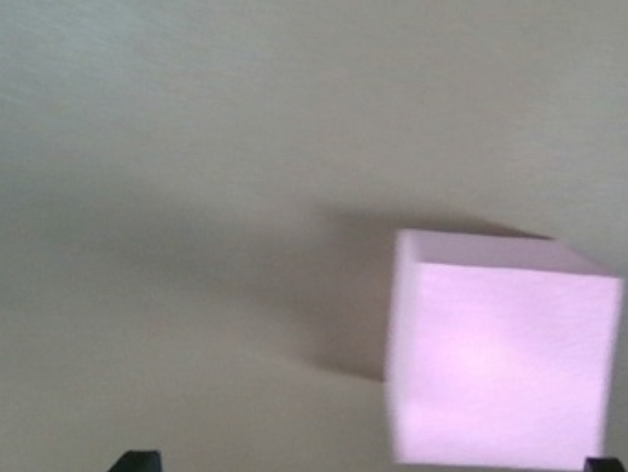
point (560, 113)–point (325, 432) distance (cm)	14.8
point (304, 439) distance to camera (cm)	27.3
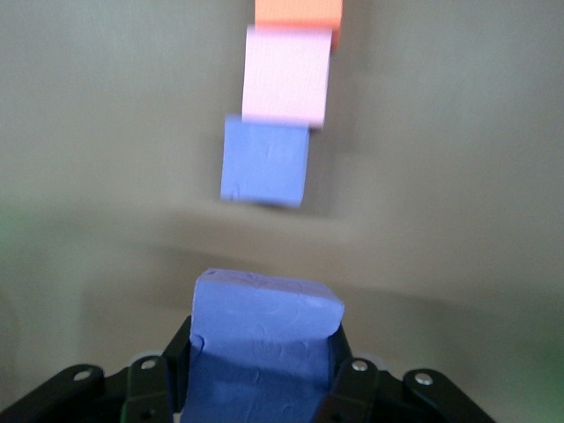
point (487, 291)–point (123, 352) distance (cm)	37.4
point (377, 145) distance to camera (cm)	29.6
